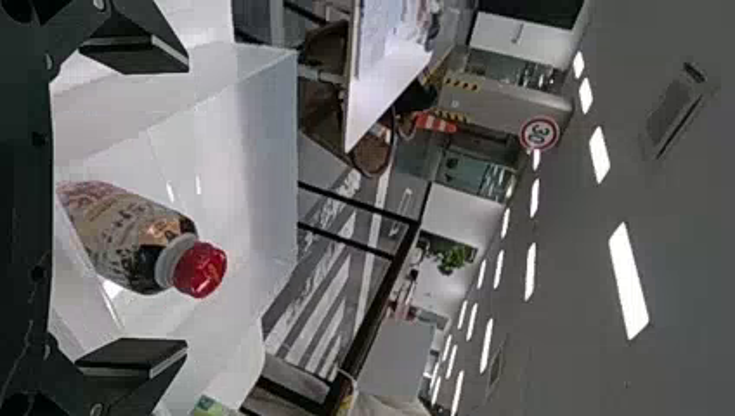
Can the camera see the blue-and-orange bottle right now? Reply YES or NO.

NO

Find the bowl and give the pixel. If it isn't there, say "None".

None

